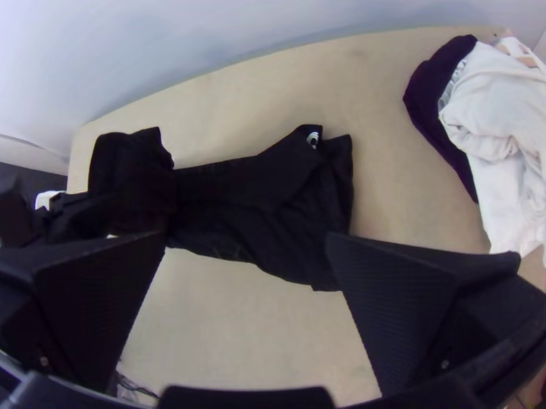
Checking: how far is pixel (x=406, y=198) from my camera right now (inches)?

Approximately 13.0 in.

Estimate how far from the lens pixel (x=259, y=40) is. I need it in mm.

Pixel (x=259, y=40) sits about 434 mm away.

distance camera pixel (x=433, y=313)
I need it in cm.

Looks like 5.2 cm.

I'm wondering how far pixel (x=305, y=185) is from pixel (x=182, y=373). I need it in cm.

I get 46.7 cm.

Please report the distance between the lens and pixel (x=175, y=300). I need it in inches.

That's 18.3 in.

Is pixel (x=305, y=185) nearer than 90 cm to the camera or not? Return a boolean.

true

